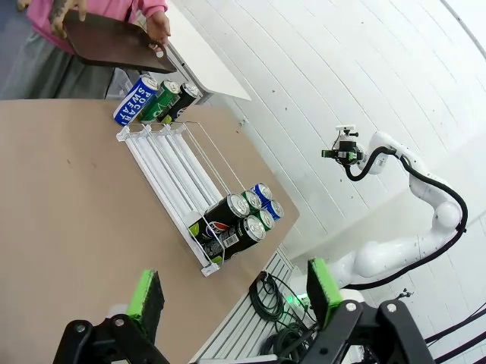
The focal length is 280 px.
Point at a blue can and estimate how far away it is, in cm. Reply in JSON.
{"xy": [260, 189], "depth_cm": 66.8}
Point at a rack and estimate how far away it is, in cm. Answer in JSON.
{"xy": [162, 148], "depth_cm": 68.7}
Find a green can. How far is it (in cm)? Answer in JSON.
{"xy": [165, 98], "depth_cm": 64.3}
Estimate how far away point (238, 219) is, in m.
0.536
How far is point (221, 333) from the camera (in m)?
0.679
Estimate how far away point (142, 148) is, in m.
0.625
